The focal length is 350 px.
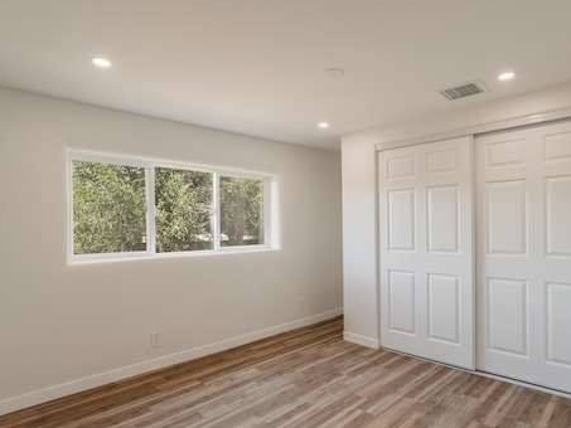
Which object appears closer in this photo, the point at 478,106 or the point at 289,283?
the point at 478,106

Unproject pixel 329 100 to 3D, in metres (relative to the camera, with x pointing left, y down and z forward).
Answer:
(-0.38, -0.95, 3.01)

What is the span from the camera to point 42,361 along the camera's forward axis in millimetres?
2780

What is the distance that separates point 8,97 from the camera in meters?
2.77

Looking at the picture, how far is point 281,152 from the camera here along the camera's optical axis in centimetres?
451

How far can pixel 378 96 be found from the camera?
9.57 ft

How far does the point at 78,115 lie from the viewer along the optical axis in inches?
121

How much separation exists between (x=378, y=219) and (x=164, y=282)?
227 cm

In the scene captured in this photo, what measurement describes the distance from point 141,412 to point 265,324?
1826 millimetres

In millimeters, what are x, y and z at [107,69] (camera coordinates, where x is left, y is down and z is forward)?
(1172, -953, 2472)

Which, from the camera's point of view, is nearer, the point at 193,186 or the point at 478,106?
the point at 478,106

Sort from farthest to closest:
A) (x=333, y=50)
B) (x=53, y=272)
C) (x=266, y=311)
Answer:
(x=266, y=311), (x=53, y=272), (x=333, y=50)

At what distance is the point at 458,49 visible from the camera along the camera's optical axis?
2152mm

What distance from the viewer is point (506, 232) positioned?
291 centimetres

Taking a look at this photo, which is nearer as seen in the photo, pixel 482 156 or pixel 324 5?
pixel 324 5

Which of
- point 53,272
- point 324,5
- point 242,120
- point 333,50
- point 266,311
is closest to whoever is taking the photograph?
point 324,5

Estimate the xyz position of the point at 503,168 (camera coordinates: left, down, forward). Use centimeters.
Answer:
(-187, -39, 295)

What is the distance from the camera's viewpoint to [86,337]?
2.99m

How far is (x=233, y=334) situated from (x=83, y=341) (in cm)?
147

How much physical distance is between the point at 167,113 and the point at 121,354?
7.25 ft

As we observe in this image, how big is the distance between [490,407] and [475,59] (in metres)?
2.42

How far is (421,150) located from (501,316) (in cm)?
168

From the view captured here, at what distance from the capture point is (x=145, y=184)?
3.51 m
